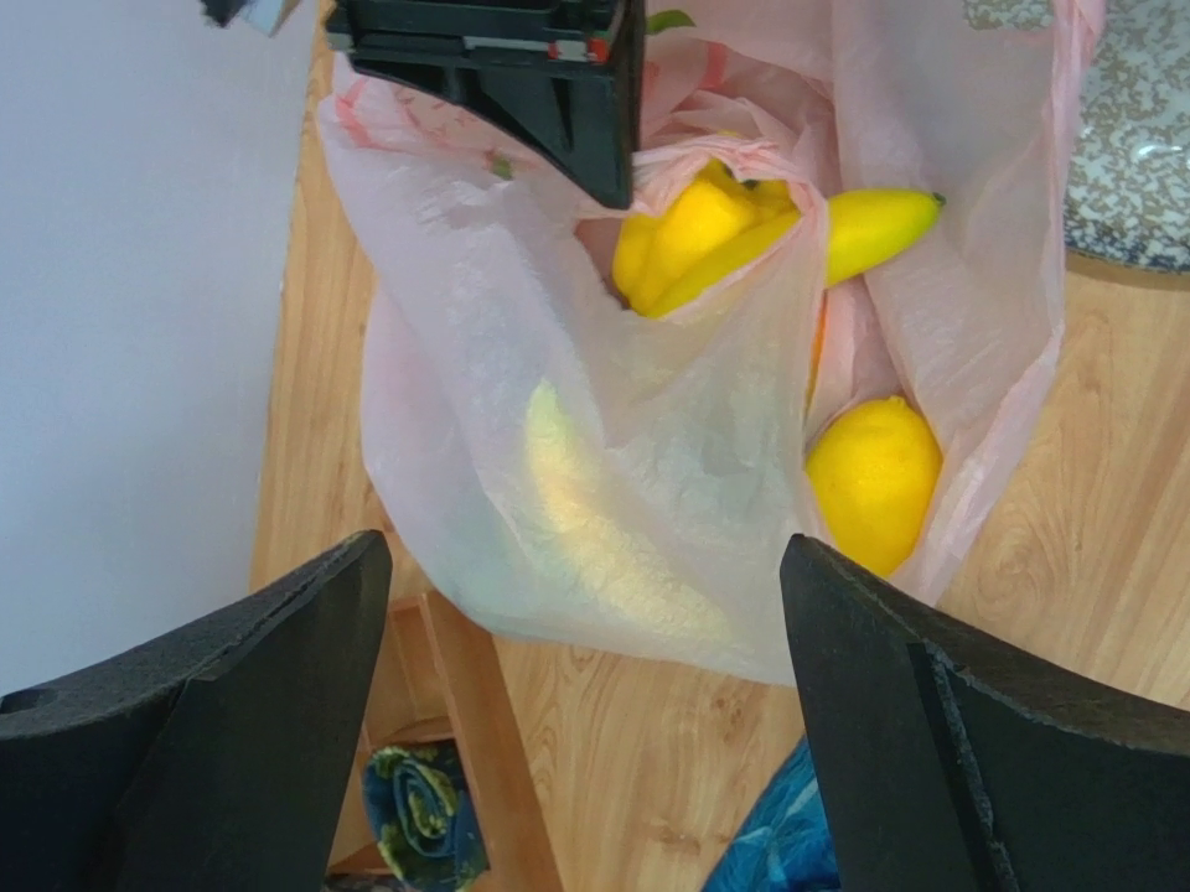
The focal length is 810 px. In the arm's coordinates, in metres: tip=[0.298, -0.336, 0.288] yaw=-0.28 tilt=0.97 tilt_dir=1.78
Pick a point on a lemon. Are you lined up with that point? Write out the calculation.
Lemon: pixel (872, 466)
Going straight down, the gripper lands at: (894, 476)
Gap right in the image ≈ -0.010 m
Gap up in the image ≈ 0.005 m
Image right, in the arm's axes = (cos(yaw), sin(yaw)) = (cos(-0.28), sin(-0.28)) = (0.961, -0.276)
Image up, in the arm's axes = (-sin(yaw), cos(yaw)) = (0.276, 0.961)
Move = gap right * image right + gap up * image up = -0.010 * (0.961, -0.276) + 0.005 * (0.276, 0.961) = (-0.008, 0.008) m
New position = tip + move = (0.298, -0.336) + (-0.008, 0.008) = (0.290, -0.328) m
Distance to move = sqrt((-0.008)^2 + 0.008^2) = 0.011 m
Lined up (within 0.02 m)? 0.011 < 0.02, so yes
